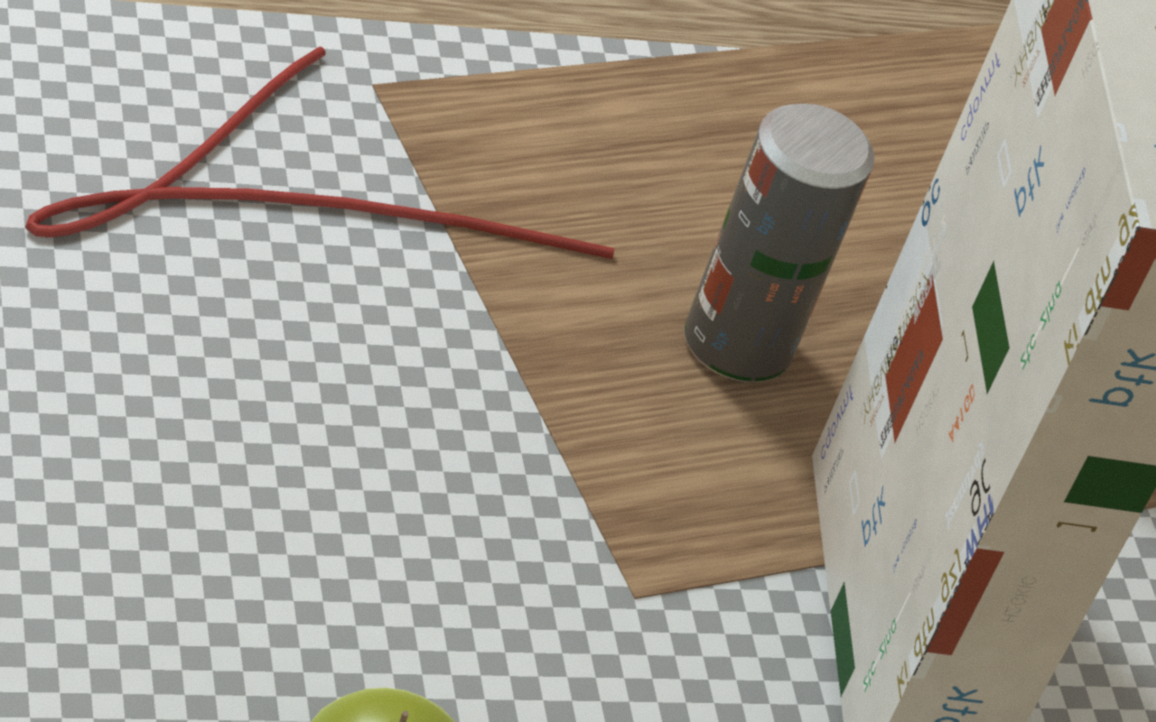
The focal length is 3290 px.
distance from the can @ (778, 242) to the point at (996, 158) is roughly 0.18 m
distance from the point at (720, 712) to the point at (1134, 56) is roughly 0.35 m
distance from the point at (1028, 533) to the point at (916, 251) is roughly 0.18 m
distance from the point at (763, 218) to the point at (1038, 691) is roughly 0.26 m
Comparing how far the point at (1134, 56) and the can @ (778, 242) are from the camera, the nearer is the point at (1134, 56).
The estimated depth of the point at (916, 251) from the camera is 1.39 m.
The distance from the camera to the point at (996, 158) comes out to 1.30 m.
